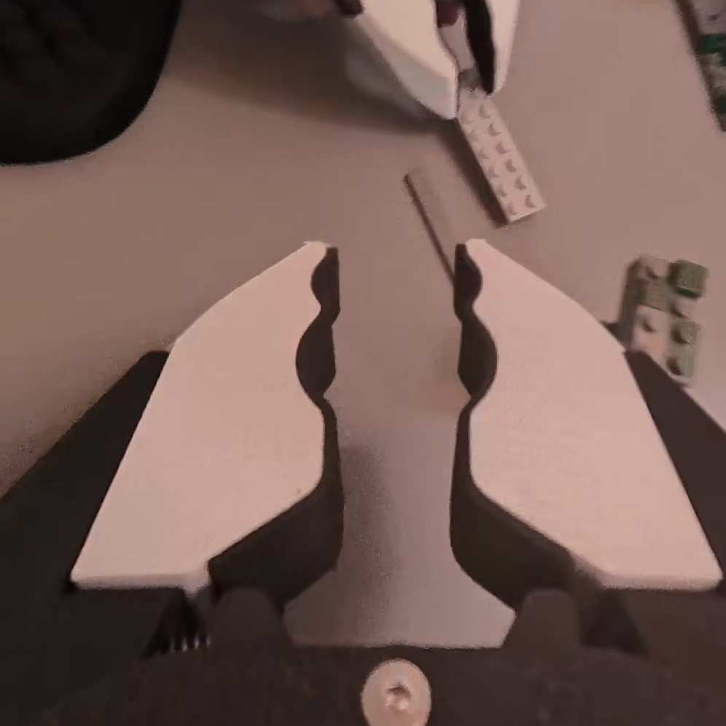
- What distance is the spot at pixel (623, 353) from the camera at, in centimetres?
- about 9.2 centimetres
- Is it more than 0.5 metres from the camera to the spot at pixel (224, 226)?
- no
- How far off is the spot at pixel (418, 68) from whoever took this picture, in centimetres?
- about 19.1 centimetres
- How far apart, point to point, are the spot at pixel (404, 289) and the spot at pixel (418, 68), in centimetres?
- about 7.7 centimetres
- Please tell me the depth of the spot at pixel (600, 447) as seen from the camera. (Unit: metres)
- about 0.078 metres
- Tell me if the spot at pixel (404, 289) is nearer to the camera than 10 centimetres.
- no
